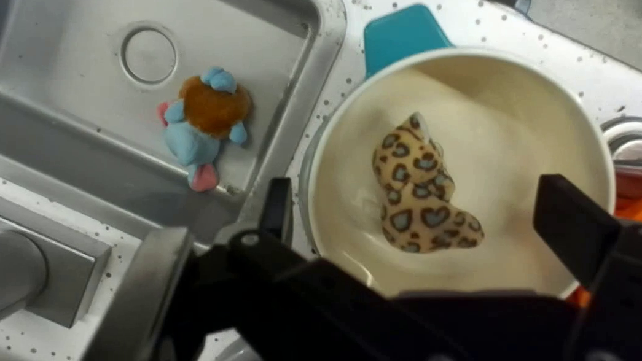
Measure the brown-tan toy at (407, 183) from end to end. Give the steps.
True size ≈ 6.2 cm
Endpoints: (384, 138), (442, 249)
Apparent size = sqrt((442 - 384)^2 + (249 - 138)^2) = 125 px
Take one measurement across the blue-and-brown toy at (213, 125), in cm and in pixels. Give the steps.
True size ≈ 6.2 cm
Endpoints: (170, 150), (250, 105)
Apparent size = sqrt((250 - 170)^2 + (150 - 105)^2) = 92 px
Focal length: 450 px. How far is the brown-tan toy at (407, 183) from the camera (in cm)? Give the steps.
Depth = focal length * true size / apparent size = 450 * 6.2 / 125 = 22.3 cm
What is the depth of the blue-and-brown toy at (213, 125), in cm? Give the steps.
Depth = focal length * true size / apparent size = 450 * 6.2 / 92 = 30.3 cm
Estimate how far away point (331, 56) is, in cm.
25.8
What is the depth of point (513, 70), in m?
0.189
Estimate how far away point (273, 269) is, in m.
0.099
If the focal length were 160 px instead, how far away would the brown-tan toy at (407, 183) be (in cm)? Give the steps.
Depth = focal length * true size / apparent size = 160 * 6.2 / 125 = 7.9 cm
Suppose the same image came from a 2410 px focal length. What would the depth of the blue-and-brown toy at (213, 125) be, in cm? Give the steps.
Depth = focal length * true size / apparent size = 2410 * 6.2 / 92 = 162.4 cm
